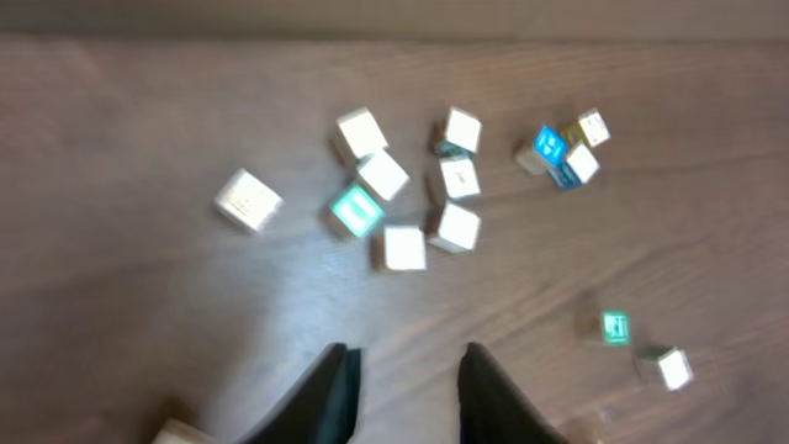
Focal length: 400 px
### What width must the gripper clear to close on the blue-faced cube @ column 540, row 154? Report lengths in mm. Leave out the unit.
41

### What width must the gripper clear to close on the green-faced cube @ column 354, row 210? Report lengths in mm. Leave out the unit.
38

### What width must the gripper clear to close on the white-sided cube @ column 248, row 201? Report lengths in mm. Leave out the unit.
35

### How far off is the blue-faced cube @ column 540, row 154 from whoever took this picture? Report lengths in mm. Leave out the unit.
370

